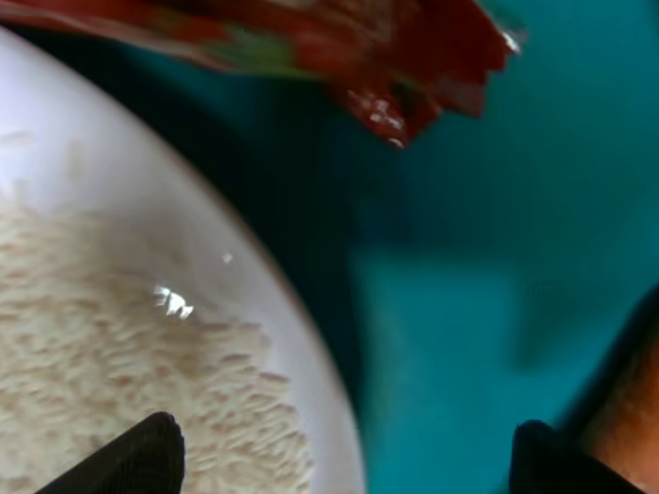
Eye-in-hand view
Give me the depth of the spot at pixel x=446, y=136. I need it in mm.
90 millimetres.
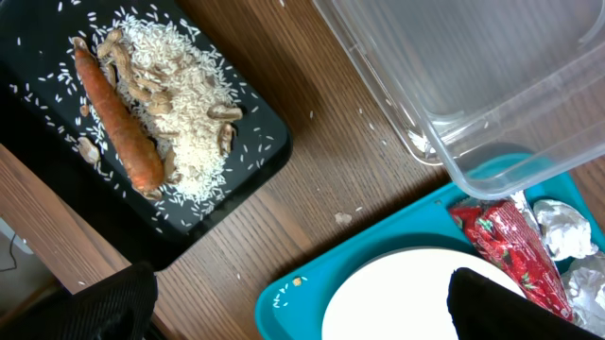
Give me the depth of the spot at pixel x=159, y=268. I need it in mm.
268 millimetres.
